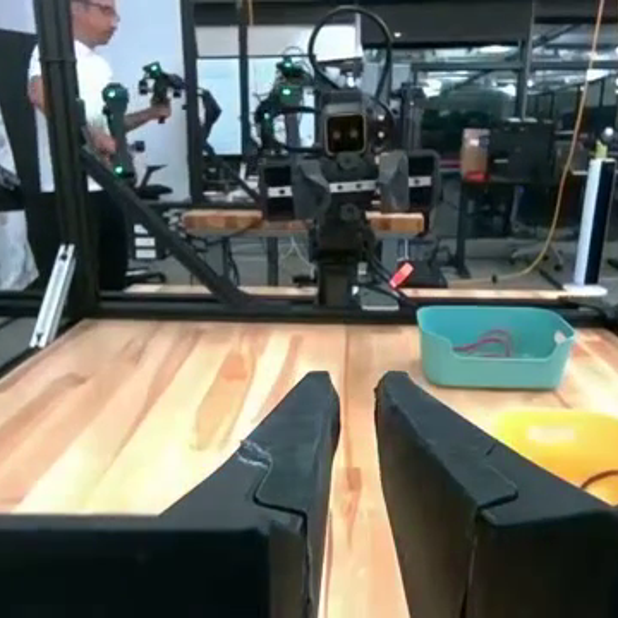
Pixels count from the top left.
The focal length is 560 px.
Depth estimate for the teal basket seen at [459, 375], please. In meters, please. 0.564 meters
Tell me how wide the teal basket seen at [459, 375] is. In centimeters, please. 14.3 centimeters
